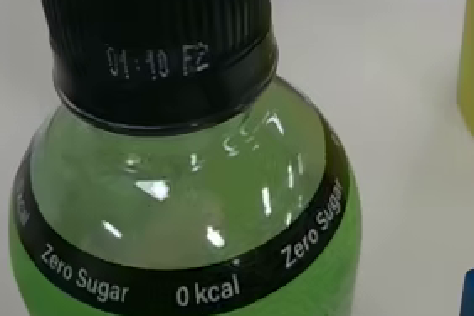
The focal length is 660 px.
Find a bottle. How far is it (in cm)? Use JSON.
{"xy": [190, 254], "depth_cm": 9.2}
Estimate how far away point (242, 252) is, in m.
0.094
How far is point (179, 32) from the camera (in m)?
0.079
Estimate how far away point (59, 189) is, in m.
0.097
